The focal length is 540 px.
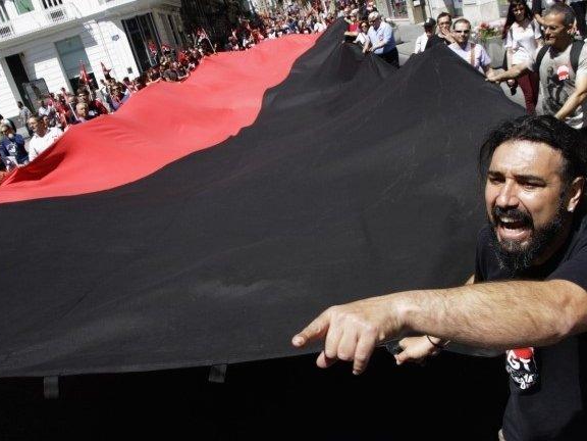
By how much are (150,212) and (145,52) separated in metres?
37.2

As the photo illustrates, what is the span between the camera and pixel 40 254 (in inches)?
135

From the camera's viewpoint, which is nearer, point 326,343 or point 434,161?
point 326,343

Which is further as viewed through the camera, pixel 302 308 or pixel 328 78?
pixel 328 78

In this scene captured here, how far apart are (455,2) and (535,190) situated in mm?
25502

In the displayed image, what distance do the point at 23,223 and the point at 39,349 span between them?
1.39 m

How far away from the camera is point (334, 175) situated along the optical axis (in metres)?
3.64

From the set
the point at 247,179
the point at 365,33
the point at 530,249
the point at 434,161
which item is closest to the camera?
the point at 530,249

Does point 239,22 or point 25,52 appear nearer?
point 25,52

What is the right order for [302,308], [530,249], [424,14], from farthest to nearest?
[424,14], [302,308], [530,249]

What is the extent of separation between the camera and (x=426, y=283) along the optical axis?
8.54ft

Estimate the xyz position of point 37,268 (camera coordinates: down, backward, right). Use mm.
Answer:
(294, -3280, -1557)

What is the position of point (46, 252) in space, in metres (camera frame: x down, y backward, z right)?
(0.20, -3.44, -1.57)

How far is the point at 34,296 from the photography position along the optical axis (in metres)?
3.05

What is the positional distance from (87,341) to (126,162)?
3011mm

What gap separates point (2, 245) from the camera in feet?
11.7

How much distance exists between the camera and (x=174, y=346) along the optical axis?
99.3 inches

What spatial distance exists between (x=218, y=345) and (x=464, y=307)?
4.99ft

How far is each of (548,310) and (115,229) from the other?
301 cm

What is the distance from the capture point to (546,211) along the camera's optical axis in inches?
63.1

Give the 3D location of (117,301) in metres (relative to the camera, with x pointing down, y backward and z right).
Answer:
(0.43, -2.87, -0.94)

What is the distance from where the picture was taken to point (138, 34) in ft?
124

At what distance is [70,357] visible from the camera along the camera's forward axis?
256 cm
